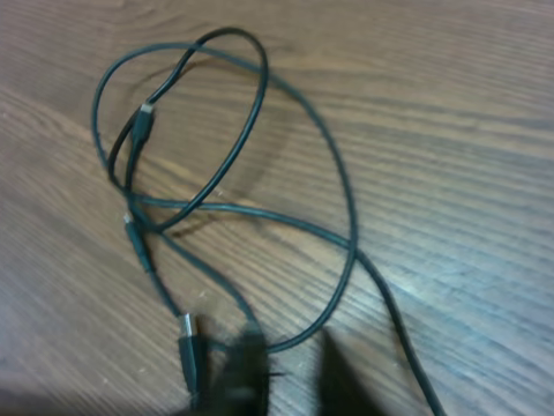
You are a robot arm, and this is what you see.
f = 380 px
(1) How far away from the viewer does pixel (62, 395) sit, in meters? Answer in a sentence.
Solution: The camera sees pixel (62, 395) at a depth of 0.232 m.
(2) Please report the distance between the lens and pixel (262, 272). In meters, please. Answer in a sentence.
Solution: Pixel (262, 272) is at a depth of 0.223 m.
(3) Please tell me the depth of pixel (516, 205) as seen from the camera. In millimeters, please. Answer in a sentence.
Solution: Looking through the camera, pixel (516, 205) is about 196 mm away.
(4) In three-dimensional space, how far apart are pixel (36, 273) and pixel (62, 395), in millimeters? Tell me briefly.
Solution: Straight-line distance, pixel (36, 273) to pixel (62, 395): 87 mm.
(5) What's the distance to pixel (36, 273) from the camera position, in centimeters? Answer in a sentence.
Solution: From the lens, pixel (36, 273) is about 27.0 cm away.
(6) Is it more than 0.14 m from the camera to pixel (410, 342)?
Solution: yes
